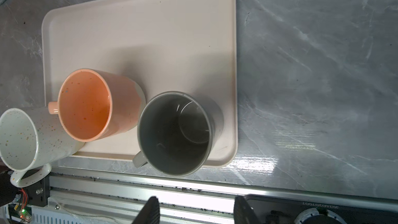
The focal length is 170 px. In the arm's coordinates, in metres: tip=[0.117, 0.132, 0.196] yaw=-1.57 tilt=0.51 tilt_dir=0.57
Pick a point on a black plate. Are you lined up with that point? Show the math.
Black plate: pixel (389, 221)
Spot straight below the gripper: (228, 135)
Error right in the picture ≈ 0.198 m
Error up in the picture ≈ -0.090 m
Picture right, in the arm's axes = (cos(yaw), sin(yaw)) = (cos(-1.57), sin(-1.57)) = (0.001, -1.000)
Picture up, in the arm's axes = (-sin(yaw), cos(yaw)) = (1.000, 0.001)
Move = error right * picture right + error up * picture up = 0.198 * (0.001, -1.000) + (-0.090) * (1.000, 0.001) = (-0.090, -0.198) m
Target = tip + move = (0.117, 0.132) + (-0.090, -0.198) = (0.027, -0.066) m
Distance to move = sqrt((-0.090)^2 + (-0.198)^2) = 0.217 m
Lined up (within 0.02 m)? 0.217 >= 0.02, so no
